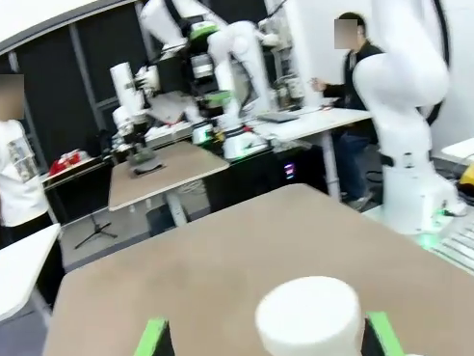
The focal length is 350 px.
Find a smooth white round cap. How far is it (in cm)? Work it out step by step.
Pixel: (310, 311)
Endpoints: (256, 322), (358, 302)
Apparent span = √((358 − 256)² + (322 − 302)²) = 104 px
Real span ≈ 5.1 cm
Distance from the camera = focal length × real span / apparent span = 350 × 5.1 / 104 = 17.2 cm
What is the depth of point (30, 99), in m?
3.403
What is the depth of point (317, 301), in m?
0.172
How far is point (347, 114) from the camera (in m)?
2.048
